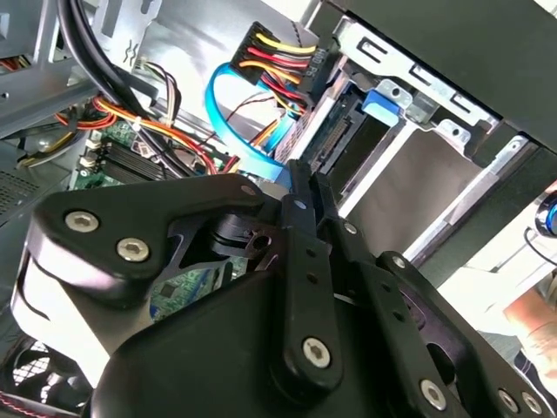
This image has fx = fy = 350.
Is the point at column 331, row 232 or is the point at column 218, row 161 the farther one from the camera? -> The point at column 218, row 161.
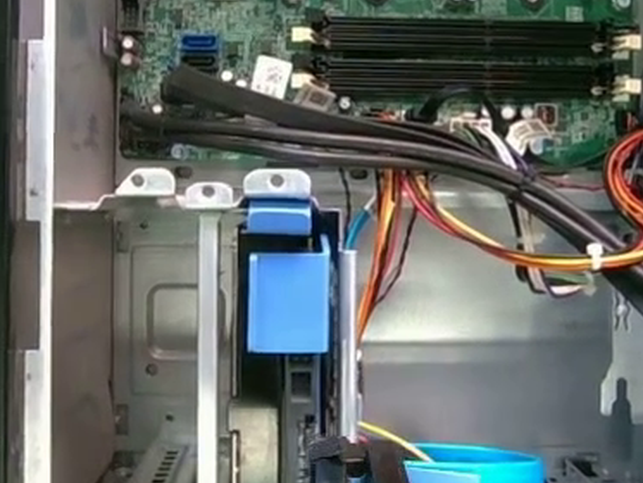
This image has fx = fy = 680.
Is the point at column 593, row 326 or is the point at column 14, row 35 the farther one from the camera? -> The point at column 593, row 326.
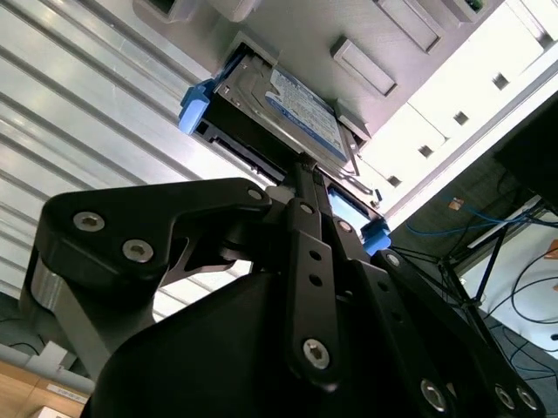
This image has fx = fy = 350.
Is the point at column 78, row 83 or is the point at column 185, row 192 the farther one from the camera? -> The point at column 78, row 83.
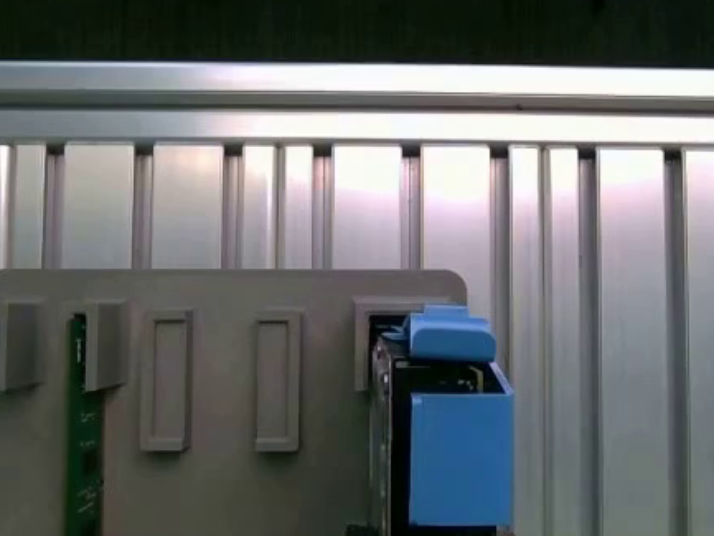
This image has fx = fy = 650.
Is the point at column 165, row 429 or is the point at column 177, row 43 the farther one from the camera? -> The point at column 177, row 43.
